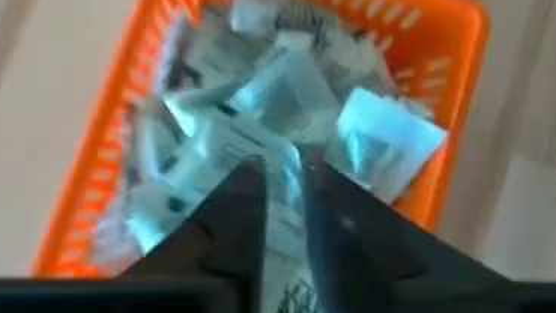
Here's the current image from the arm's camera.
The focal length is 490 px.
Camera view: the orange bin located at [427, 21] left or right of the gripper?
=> right
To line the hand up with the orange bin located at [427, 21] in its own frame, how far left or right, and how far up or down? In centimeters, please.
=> 5.5 cm right / 2.2 cm up
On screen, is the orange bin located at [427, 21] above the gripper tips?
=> yes
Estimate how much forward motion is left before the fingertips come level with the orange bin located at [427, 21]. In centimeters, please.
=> 7.6 cm
